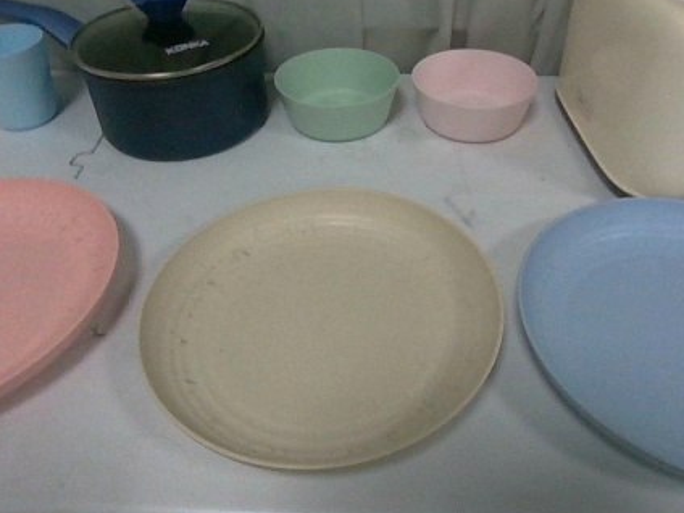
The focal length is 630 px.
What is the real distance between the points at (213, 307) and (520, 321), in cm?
20.0
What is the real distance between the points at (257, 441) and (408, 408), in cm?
8.8
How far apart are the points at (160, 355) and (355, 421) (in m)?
0.123
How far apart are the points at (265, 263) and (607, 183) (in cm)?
29.1
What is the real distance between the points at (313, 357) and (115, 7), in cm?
39.7
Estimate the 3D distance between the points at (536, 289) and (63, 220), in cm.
35.2
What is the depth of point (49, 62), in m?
0.600
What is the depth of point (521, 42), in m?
0.661
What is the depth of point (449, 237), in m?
0.448
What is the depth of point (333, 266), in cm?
45.6
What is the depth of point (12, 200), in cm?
48.6
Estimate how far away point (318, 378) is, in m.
0.375
